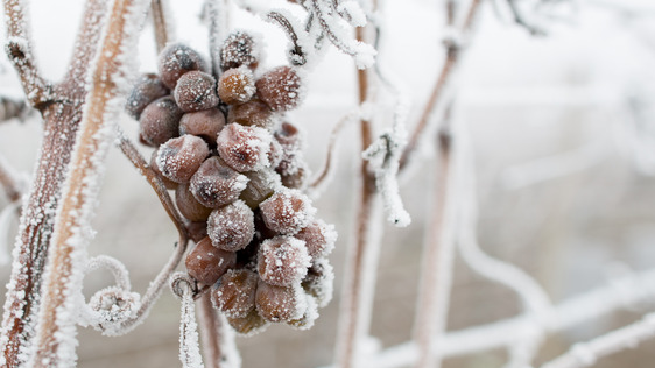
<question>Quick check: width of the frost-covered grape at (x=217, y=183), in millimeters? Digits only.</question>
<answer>12</answer>
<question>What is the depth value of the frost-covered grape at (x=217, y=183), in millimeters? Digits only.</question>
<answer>143</answer>
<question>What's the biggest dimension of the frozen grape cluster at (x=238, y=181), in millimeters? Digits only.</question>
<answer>76</answer>
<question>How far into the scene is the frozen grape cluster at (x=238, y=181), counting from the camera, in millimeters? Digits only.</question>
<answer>145</answer>
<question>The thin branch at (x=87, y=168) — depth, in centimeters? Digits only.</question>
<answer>12.7</answer>
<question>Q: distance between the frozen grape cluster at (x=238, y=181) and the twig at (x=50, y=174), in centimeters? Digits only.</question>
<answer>4.5</answer>
